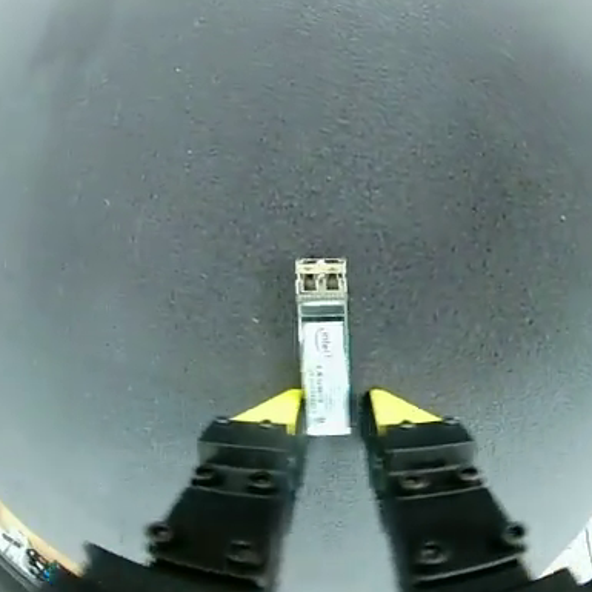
1. How far away from the viewer does the module at [322, 277] sit? Tell me briefly.
Around 92 mm.
2. What's the actual width across the white label at [322, 345]? Tell me briefly.
Best guess: 14 mm.
3. I'm curious how wide the module at [322, 277] is. Tell me briefly.
Around 14 mm, I'd say.
